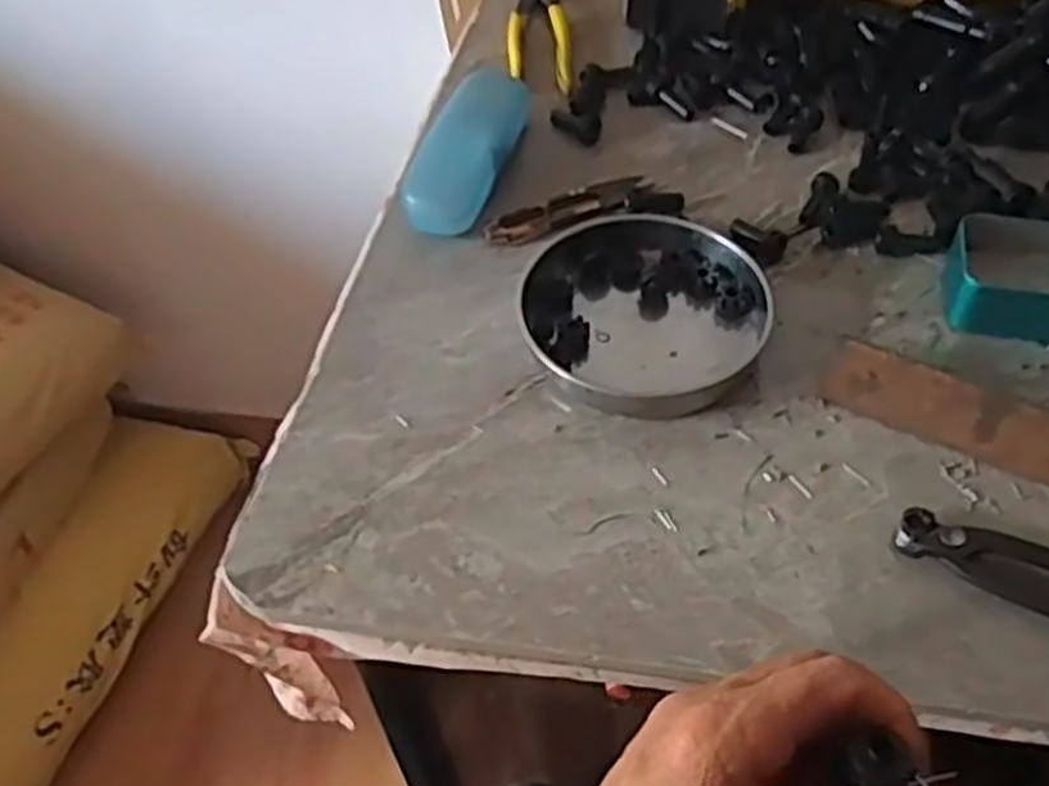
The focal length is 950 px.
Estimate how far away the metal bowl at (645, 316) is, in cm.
53.7
